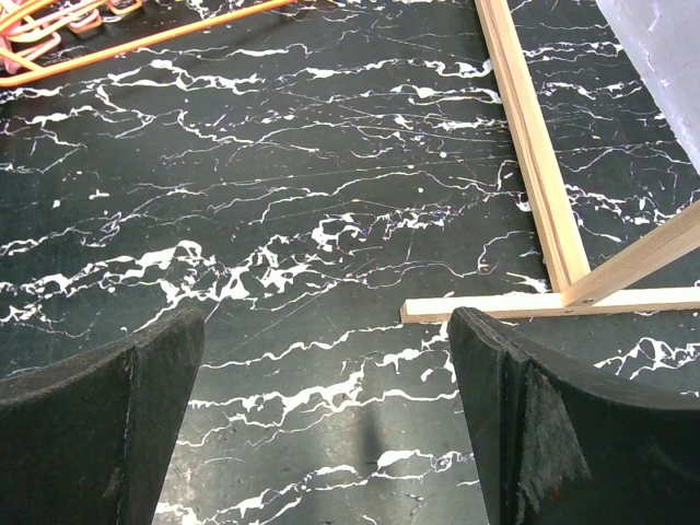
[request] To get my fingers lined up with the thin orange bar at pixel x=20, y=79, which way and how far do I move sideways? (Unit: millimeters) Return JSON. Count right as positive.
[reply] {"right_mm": -278}
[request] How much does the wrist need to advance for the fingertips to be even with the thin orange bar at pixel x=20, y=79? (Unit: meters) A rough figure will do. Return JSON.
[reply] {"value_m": 0.29}
